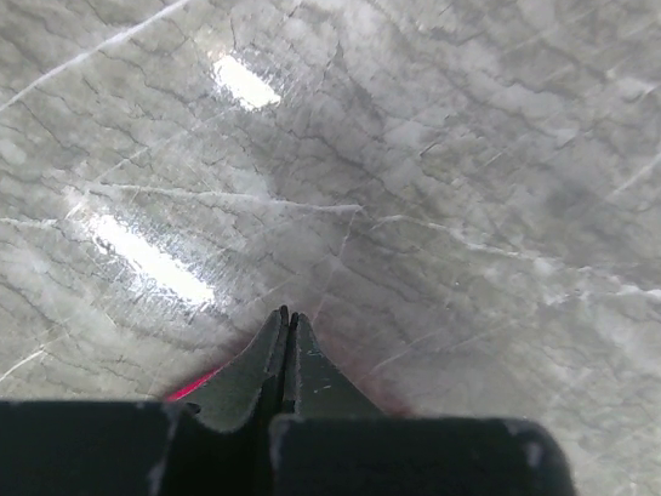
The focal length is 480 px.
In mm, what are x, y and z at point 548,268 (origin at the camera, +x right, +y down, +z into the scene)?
(80, 8, 177)

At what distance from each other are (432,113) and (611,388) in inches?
5.19

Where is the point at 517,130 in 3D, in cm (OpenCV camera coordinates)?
(6.3, -4.0, 16.5)

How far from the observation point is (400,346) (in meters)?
0.18

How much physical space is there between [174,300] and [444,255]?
9.9 centimetres

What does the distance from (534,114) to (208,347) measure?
0.464 ft

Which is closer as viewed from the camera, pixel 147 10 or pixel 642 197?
pixel 147 10

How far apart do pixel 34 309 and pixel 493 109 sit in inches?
6.94

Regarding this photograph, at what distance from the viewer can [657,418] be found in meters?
0.20

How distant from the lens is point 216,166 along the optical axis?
0.16 m

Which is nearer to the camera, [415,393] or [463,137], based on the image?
[463,137]

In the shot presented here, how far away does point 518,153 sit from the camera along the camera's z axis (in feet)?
0.55

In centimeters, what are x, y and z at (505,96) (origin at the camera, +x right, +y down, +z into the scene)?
(5.8, -5.0, 16.2)

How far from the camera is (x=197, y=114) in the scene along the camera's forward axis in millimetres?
156

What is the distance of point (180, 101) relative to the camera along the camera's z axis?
155 mm

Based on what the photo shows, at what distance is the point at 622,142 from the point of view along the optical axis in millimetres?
168

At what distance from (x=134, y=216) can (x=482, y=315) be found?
13.1 cm

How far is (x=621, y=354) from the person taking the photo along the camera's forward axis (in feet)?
0.62

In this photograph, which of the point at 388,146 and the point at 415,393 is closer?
the point at 388,146

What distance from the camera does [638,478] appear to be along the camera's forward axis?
0.20m

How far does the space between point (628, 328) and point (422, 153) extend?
0.11 metres
